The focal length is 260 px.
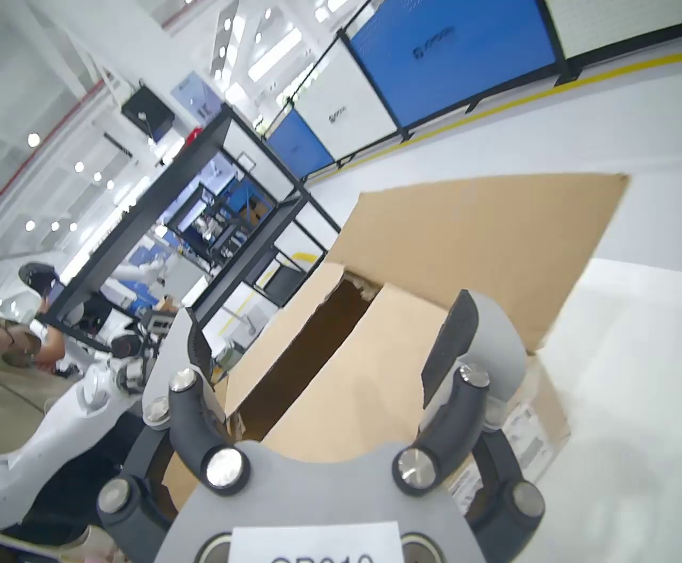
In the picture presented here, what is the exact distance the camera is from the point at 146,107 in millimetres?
2913

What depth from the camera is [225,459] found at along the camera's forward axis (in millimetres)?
61

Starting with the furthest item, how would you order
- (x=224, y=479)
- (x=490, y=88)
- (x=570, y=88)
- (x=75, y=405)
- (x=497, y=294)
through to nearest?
(x=490, y=88) → (x=570, y=88) → (x=75, y=405) → (x=497, y=294) → (x=224, y=479)

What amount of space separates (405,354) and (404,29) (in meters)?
2.663

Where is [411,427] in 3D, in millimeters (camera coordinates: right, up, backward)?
(49, -82, -151)

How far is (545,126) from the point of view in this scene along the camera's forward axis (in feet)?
4.495

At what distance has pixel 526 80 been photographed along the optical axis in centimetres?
163.3

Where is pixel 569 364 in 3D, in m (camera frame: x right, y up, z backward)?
(0.236, -0.075, -0.237)

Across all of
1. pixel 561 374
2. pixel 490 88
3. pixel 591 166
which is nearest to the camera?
pixel 561 374

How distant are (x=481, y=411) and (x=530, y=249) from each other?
0.131 meters

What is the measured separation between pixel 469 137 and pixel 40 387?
8.631 ft

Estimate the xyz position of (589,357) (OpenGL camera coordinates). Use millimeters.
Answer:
(250, -66, -229)

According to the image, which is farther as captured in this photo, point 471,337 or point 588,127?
point 588,127

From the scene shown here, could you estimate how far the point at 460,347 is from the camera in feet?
0.260

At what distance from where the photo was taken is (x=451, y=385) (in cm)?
7.1

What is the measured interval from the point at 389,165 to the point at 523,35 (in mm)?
1373

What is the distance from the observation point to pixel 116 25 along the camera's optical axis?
2665 millimetres

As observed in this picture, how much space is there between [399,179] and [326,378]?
2361 millimetres

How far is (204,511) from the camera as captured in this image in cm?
5.7

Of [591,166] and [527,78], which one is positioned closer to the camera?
[591,166]

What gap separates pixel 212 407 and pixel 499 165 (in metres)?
1.893

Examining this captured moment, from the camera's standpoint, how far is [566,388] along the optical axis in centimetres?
22.9
